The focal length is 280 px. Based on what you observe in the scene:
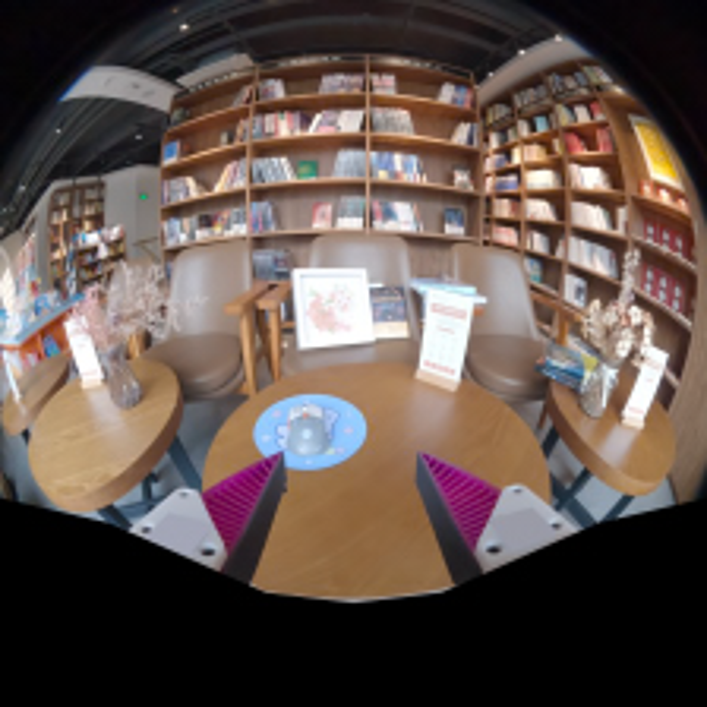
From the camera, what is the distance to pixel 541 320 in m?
2.622

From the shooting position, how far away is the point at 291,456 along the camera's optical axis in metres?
0.418

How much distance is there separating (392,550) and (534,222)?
3.386m

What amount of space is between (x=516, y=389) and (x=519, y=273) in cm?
69.4

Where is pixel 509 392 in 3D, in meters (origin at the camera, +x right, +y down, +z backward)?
(0.528, 0.138, -0.821)

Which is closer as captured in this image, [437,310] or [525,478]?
[525,478]

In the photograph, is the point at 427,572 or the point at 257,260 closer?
the point at 427,572

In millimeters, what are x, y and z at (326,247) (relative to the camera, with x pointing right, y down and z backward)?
(-116, -453, -1140)

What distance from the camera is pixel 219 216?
1856 millimetres

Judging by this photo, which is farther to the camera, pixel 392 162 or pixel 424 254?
pixel 424 254

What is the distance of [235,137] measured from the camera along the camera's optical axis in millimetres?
1455

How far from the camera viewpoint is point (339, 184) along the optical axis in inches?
71.12

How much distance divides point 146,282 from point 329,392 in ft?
1.510

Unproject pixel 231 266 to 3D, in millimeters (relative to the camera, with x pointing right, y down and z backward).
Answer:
(-547, -384, -1120)

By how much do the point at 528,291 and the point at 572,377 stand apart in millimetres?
746

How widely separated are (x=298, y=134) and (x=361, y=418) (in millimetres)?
1950

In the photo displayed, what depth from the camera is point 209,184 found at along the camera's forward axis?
1774 millimetres

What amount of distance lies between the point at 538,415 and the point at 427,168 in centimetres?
198.8

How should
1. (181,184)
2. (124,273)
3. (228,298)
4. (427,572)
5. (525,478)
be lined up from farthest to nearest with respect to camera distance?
(181,184) → (228,298) → (124,273) → (525,478) → (427,572)

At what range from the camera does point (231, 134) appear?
143.4 cm

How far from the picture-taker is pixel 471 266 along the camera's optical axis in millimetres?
1151

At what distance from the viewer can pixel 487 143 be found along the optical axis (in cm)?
281.7

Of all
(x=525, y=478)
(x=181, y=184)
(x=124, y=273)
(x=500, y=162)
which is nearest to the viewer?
(x=525, y=478)
